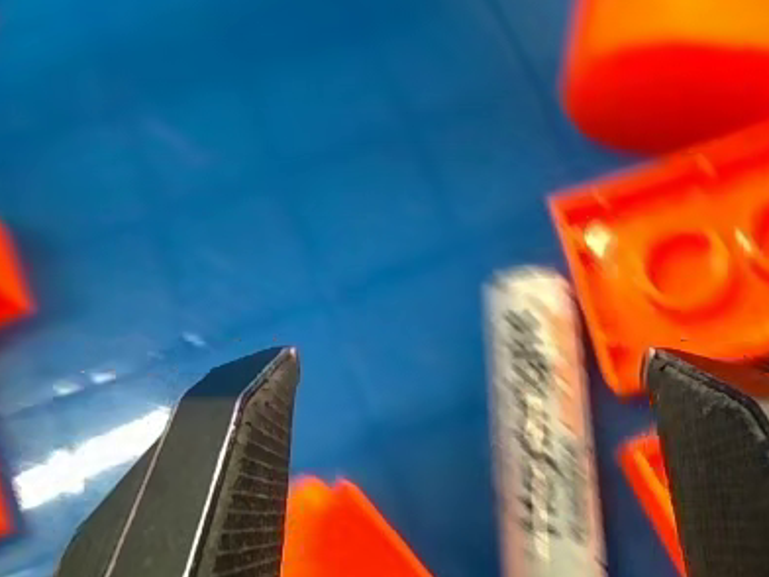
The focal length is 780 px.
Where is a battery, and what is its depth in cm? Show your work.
Pixel: (546, 432)
Opposite edges: (492, 443), (593, 433)
Size in pixels = sqrt((593 - 492)^2 + (443 - 433)^2) = 101 px
Actual size ≈ 1.6 cm
Depth = focal length * actual size / size in pixels = 780 * 1.6 / 101 = 12.4 cm
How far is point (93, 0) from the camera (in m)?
0.163
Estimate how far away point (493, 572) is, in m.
0.119
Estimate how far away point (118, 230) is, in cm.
14.6
